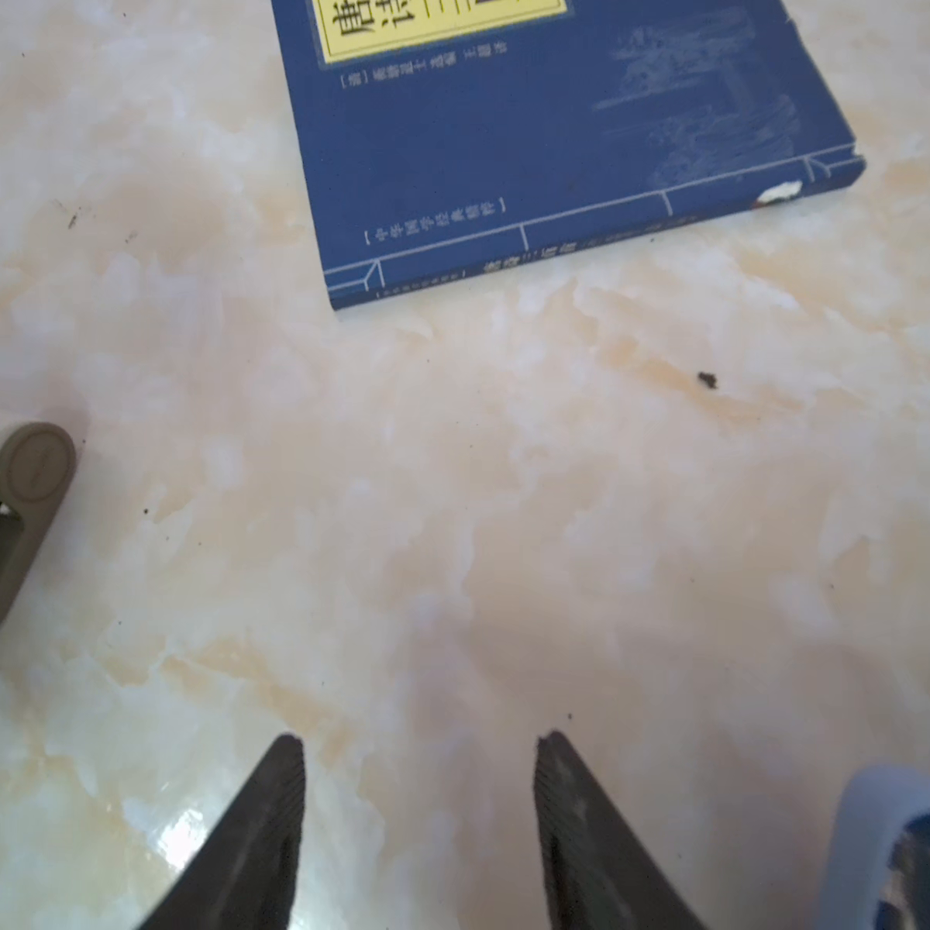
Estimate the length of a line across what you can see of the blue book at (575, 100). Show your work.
Physical span: about 18.2 cm
Edges: (301, 155), (807, 54)
Apparent span = sqrt((807 - 301)^2 + (155 - 54)^2) = 516 px
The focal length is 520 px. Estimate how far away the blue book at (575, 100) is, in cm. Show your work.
Depth = focal length * physical span / apparent span = 520 * 18.2 / 516 = 18.3 cm
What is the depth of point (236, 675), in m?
0.148
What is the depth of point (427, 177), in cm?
17.9
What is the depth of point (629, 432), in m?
0.161
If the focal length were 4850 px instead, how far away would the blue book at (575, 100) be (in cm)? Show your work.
Depth = focal length * physical span / apparent span = 4850 * 18.2 / 516 = 171.1 cm
